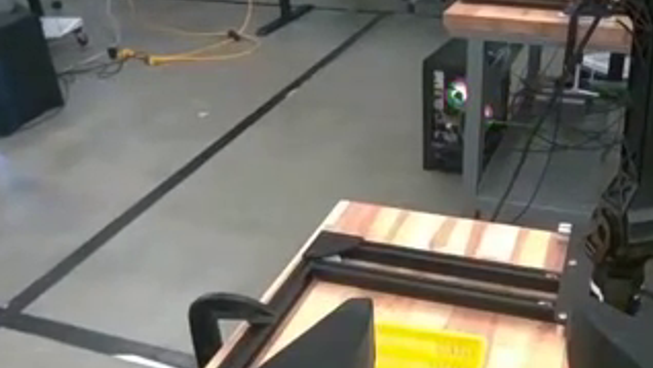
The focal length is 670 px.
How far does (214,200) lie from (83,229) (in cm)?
52.3

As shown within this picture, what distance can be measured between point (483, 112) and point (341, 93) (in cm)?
173.9

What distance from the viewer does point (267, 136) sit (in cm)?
349.8

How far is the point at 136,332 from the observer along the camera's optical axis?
2.19 metres

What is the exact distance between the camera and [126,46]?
500.2cm

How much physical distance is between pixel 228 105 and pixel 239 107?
77mm

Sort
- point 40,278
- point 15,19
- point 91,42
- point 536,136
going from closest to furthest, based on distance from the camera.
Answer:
point 40,278, point 536,136, point 15,19, point 91,42

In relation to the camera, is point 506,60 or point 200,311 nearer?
point 200,311

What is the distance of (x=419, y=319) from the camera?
2.510ft

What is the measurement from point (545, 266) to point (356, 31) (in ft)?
14.70

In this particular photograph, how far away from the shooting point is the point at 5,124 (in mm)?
3748

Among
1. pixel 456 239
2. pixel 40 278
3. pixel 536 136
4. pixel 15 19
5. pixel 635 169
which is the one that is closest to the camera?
pixel 635 169

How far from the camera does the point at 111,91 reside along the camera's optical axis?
4227 millimetres

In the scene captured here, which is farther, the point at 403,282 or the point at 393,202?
the point at 393,202

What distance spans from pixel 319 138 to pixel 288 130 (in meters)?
0.22

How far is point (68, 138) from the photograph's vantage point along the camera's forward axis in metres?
3.64

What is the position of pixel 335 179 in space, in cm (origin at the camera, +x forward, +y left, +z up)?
(301.8, -5.1, 1.6)

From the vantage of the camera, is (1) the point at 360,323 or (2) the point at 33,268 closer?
(1) the point at 360,323

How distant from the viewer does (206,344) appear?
79.0cm

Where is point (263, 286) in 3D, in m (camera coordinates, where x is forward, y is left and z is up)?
(2.337, 0.208, -0.356)

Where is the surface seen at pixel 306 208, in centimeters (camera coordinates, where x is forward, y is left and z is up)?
(281.1, 7.1, -10.5)

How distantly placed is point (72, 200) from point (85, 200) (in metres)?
0.05

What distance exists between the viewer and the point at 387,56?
4554mm
